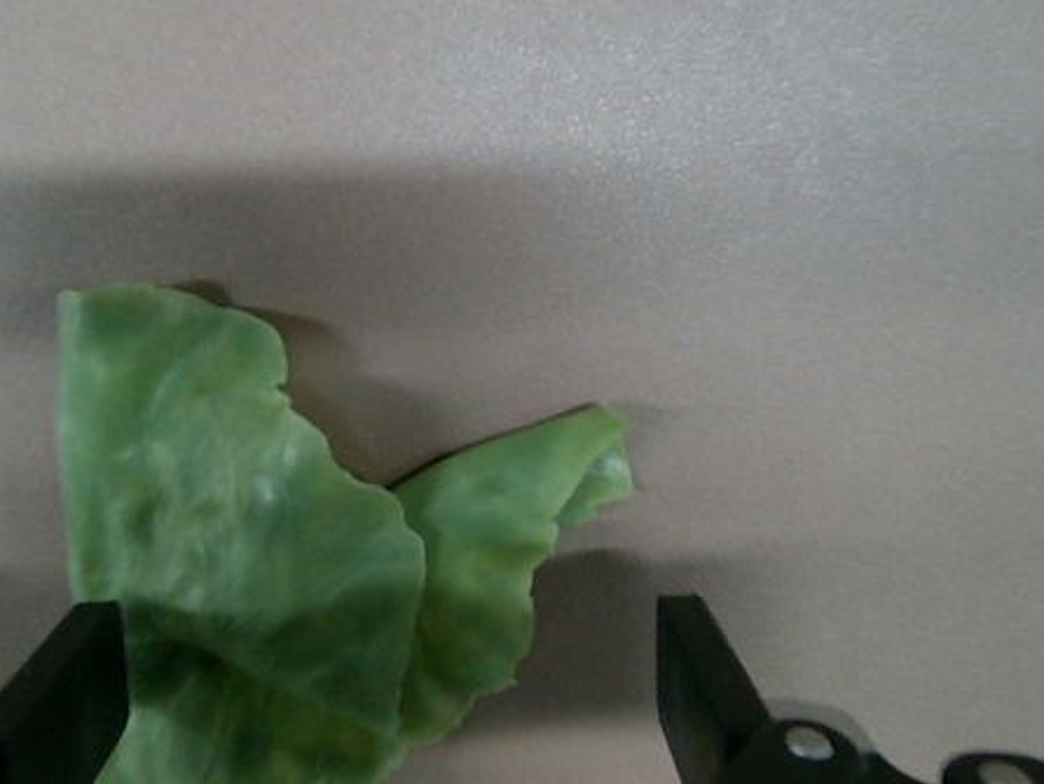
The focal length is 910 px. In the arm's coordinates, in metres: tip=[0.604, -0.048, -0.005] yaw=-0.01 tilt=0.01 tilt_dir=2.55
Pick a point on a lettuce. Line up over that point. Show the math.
Lettuce: at (284, 586)
Where the gripper would land: (392, 611)
Offset right in the picture ≈ -0.016 m
Offset up in the picture ≈ 0.014 m
Picture right, in the arm's axes = (cos(yaw), sin(yaw)) = (cos(-0.01), sin(-0.01)) = (1.000, -0.010)
Picture up, in the arm's axes = (-sin(yaw), cos(yaw)) = (0.010, 1.000)
Move = offset right × picture right + offset up × picture up = -0.016 × (1.000, -0.010) + 0.014 × (0.010, 1.000) = (-0.016, 0.014) m
Goal = tip + move = (0.604, -0.048) + (-0.016, 0.014) = (0.588, -0.034) m
Distance to move = √((-0.016)² + 0.014²) = 0.021 m
Already lined up (within 0.02 m)? 0.021 ≥ 0.02, so no
